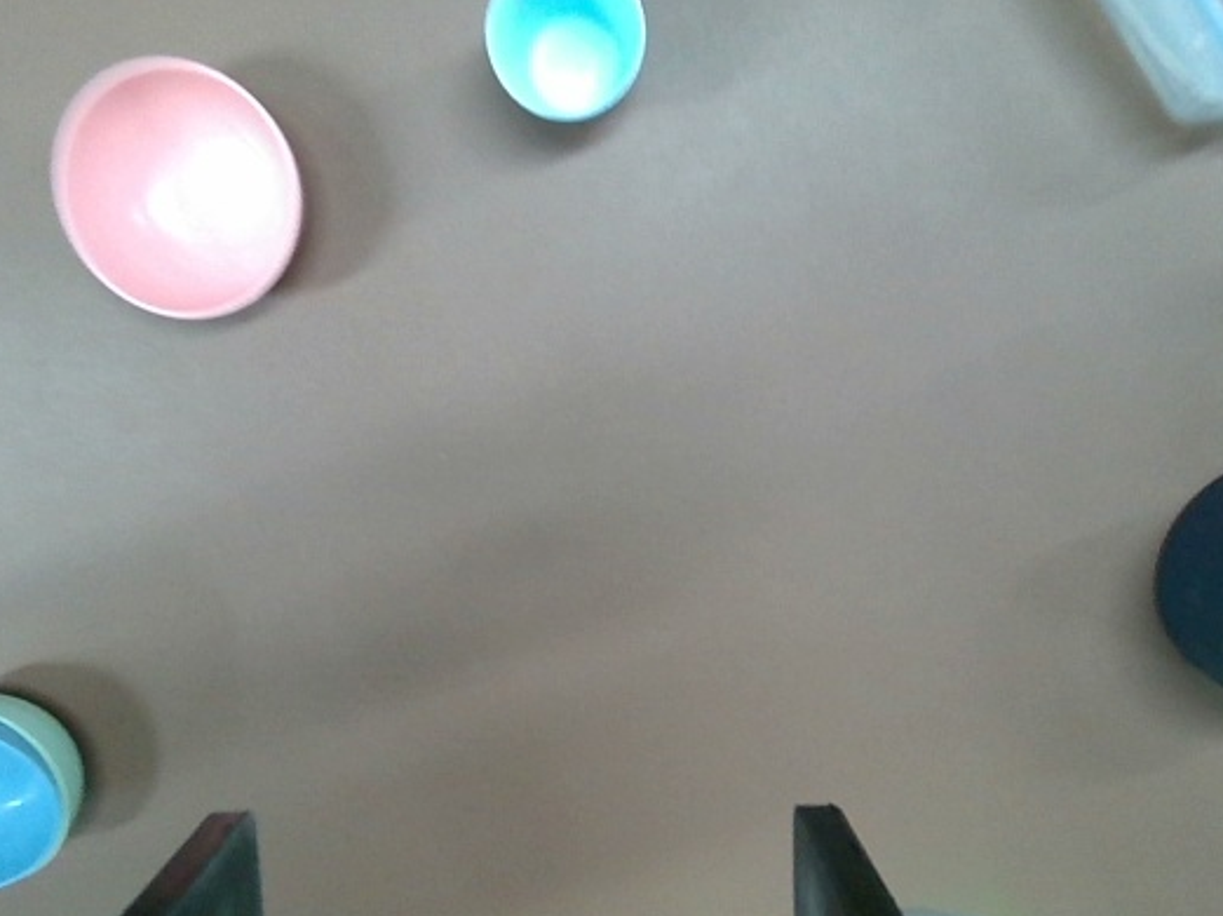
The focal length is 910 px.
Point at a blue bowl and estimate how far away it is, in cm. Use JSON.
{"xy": [566, 24], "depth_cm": 49.3}
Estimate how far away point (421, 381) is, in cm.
56.0
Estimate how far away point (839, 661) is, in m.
0.594
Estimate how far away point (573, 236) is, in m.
0.533
